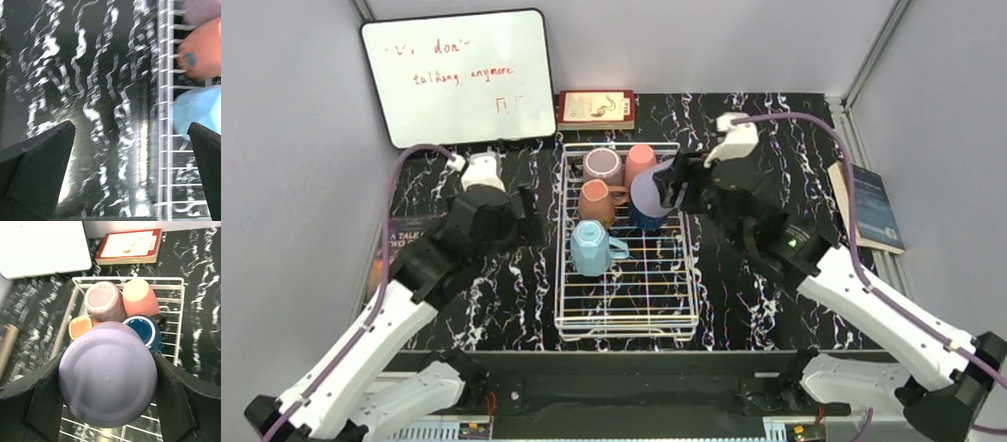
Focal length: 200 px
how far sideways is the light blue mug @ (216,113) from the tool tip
right 9.2 cm
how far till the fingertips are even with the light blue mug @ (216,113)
5.1 cm
